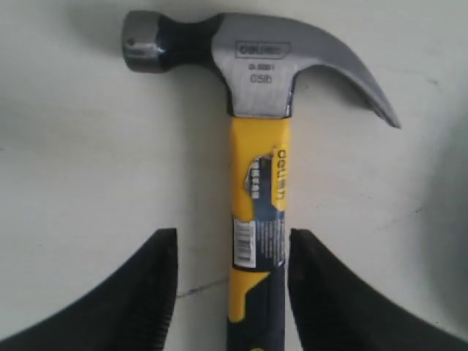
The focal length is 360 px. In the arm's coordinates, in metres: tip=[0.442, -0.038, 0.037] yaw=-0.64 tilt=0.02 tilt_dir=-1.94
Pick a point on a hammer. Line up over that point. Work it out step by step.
Hammer: pixel (256, 53)
Spot straight below the gripper: (236, 202)
Offset right in the picture ≈ 0.007 m
Offset up in the picture ≈ 0.061 m
Picture right, in the arm's axes = (cos(yaw), sin(yaw)) = (cos(-0.64), sin(-0.64)) = (0.802, -0.597)
Picture up, in the arm's axes = (-sin(yaw), cos(yaw)) = (0.597, 0.802)
Move = offset right × picture right + offset up × picture up = 0.007 × (0.802, -0.597) + 0.061 × (0.597, 0.802) = (0.042, 0.045) m
Goal = tip + move = (0.442, -0.038) + (0.042, 0.045) = (0.484, 0.007) m
Distance to move = √(0.042² + 0.045²) = 0.062 m
Lined up before moving (within 0.02 m)? 0.062 ≥ 0.02, so no
